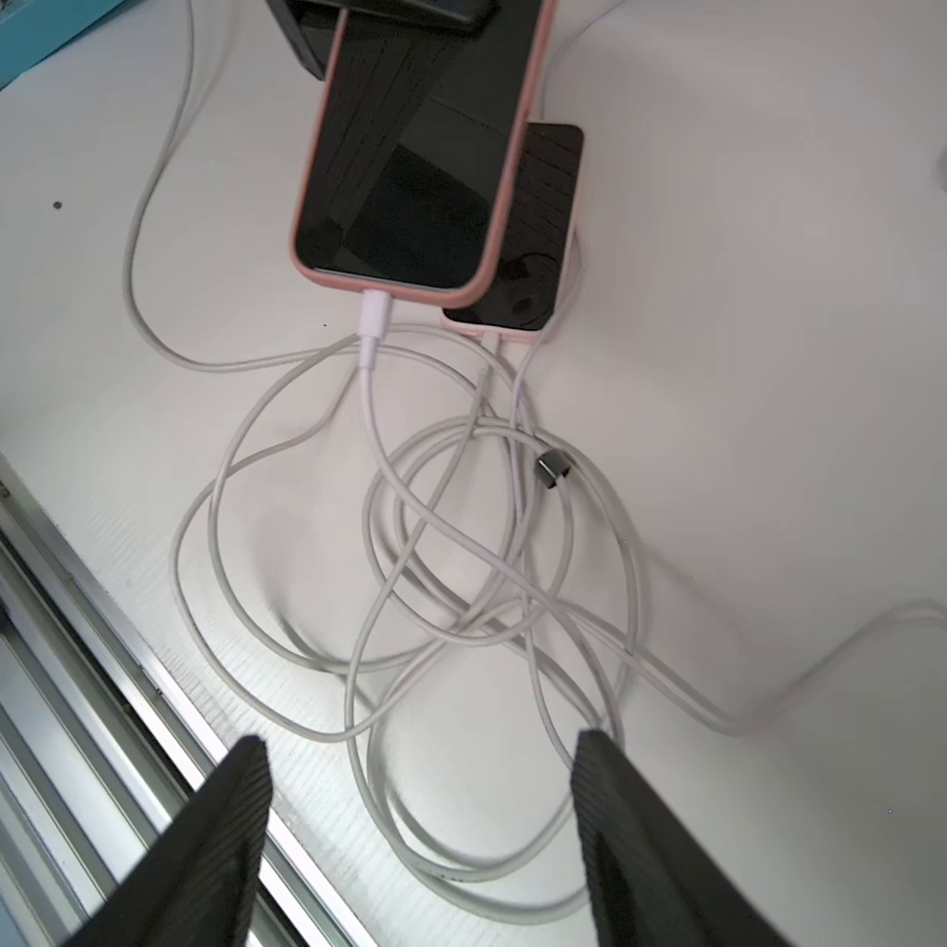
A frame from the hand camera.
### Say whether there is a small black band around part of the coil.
Yes, a small black band is wrapped around part of the coil.

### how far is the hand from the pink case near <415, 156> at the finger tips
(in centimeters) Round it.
16 cm

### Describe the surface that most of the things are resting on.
A plain white surface

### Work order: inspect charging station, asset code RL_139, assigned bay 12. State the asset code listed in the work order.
The asset code listed is RL_139.

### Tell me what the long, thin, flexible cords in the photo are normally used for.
Charging devices or transferring data

